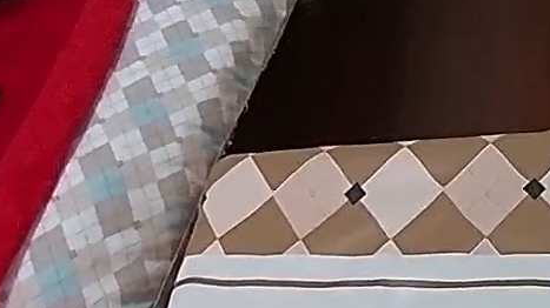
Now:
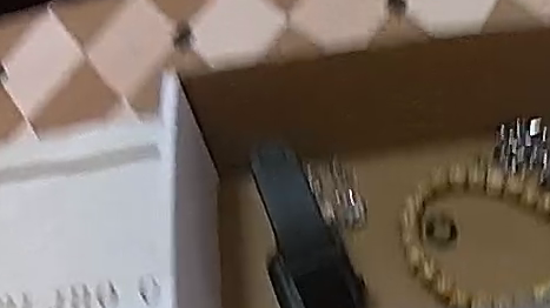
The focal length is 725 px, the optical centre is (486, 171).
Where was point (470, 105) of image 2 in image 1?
out of view
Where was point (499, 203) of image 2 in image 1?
out of view
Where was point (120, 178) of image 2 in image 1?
[483, 300]
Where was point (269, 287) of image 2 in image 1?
out of view
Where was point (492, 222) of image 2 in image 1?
out of view
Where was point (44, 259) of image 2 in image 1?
out of view
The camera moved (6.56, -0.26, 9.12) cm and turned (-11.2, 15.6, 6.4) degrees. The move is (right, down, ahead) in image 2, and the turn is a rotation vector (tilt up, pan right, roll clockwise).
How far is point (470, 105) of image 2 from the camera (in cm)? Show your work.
Same point in image 1: out of view, so can't triangulate
Depth ≈ 32.5 cm
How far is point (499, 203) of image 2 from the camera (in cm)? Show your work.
Same point in image 1: out of view, so can't triangulate
Depth ≈ 32.5 cm
